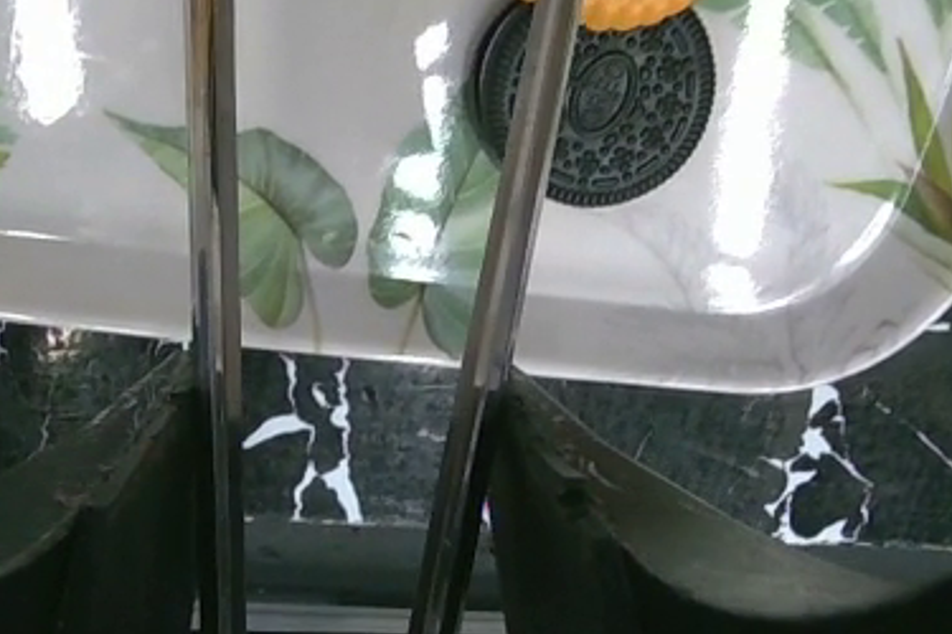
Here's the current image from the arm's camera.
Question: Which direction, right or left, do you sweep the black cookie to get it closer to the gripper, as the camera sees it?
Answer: Left

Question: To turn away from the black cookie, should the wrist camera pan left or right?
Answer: Left

